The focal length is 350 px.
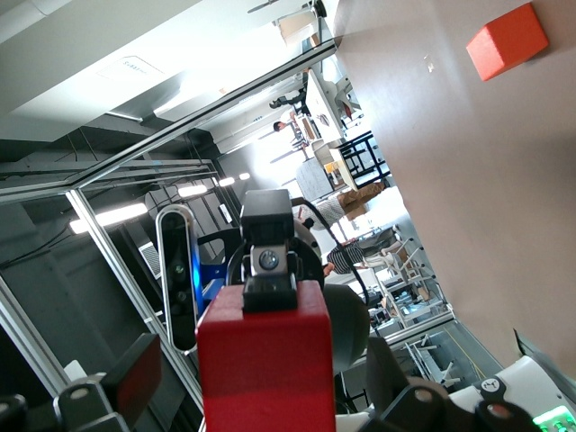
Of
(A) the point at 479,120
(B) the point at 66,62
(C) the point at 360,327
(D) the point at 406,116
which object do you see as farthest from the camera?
(B) the point at 66,62

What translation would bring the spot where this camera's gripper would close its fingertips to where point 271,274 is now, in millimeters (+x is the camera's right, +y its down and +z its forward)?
(2, -32, 2)

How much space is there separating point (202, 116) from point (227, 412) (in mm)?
1328

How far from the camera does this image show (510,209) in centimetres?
57.8

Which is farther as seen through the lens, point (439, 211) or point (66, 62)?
point (66, 62)

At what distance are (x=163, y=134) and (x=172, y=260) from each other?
1236 mm

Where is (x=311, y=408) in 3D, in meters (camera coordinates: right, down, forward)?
(0.009, 0.082, 0.148)

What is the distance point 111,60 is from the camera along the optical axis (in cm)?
254.0

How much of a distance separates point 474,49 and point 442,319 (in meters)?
1.267

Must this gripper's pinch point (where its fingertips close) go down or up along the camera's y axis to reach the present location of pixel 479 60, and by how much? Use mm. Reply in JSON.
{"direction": "up", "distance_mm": 239}

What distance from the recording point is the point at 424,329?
4.712ft

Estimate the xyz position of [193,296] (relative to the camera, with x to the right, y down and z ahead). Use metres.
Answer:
(-0.075, 0.061, 0.270)

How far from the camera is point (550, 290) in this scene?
0.570 meters

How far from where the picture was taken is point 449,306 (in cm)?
139.8

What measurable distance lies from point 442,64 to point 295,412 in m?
0.606

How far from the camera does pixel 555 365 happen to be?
0.682m

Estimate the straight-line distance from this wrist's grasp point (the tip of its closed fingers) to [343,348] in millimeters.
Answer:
156

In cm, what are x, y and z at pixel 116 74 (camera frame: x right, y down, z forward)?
(-137.8, -113.7, 274.0)

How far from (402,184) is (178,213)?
1.097 m

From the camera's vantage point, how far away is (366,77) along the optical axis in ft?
3.477

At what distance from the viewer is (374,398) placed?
0.432 ft

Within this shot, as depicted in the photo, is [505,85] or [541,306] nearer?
[505,85]

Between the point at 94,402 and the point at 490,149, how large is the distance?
611mm

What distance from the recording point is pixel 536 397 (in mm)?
717

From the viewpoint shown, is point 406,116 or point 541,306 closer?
point 541,306

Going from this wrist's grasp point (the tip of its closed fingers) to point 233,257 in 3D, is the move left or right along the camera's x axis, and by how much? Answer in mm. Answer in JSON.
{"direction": "left", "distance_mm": 28}

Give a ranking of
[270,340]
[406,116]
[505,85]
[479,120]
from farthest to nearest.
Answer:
[406,116], [479,120], [505,85], [270,340]
